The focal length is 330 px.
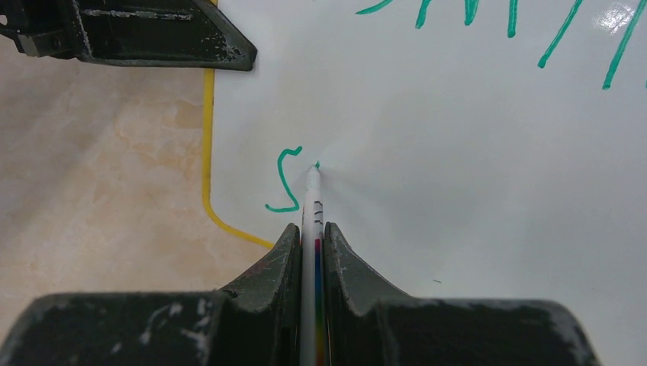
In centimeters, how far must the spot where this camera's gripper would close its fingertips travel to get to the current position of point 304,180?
7.1

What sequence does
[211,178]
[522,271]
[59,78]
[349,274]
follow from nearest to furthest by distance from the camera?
[349,274] < [522,271] < [211,178] < [59,78]

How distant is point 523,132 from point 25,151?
38.6 cm

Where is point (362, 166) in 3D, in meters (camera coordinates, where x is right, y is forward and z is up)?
(0.023, 0.198, 0.011)

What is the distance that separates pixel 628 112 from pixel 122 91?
37.0cm

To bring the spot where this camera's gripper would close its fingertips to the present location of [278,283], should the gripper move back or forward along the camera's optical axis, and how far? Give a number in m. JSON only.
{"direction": "back", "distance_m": 0.070}

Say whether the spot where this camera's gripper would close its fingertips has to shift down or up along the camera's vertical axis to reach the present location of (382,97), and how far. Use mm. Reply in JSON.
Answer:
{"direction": "up", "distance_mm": 66}

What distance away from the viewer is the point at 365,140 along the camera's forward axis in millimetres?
188

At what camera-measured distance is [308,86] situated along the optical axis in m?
0.18

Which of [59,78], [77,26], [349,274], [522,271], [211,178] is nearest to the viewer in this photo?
[349,274]

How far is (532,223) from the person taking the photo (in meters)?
0.19

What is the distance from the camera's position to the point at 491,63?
0.15 meters

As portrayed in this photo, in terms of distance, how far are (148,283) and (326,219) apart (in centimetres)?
15.6

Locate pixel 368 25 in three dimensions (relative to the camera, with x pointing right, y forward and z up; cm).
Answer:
(2.1, 15.5, 7.5)

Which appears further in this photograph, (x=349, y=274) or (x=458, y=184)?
(x=458, y=184)

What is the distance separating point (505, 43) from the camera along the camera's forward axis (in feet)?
0.47

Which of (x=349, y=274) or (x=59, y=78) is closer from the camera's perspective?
(x=349, y=274)

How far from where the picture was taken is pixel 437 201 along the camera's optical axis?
197 millimetres

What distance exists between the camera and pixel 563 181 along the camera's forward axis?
17.0 cm

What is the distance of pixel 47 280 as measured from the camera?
0.26 m

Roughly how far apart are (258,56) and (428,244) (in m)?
0.15

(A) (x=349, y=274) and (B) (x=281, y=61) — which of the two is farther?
(B) (x=281, y=61)

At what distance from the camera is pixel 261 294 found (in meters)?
0.07

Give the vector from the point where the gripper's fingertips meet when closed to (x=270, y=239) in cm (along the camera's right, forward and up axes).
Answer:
(-3.7, 10.5, -2.2)

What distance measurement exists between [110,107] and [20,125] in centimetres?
7.9

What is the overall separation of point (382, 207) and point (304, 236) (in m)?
0.10

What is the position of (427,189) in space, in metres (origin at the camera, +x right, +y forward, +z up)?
(0.061, 0.194, -0.003)
